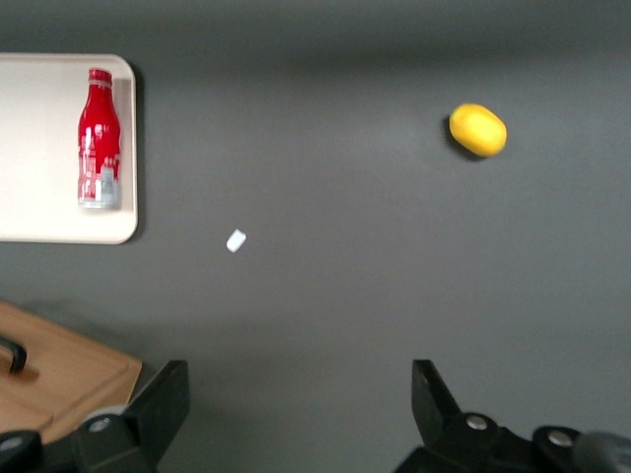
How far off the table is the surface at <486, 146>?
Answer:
Its height is 1.6 inches.
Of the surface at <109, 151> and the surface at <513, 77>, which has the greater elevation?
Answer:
It's the surface at <109, 151>.
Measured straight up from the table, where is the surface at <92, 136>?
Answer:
It's 1.8 inches up.
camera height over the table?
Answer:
The camera is at 22.0 inches.
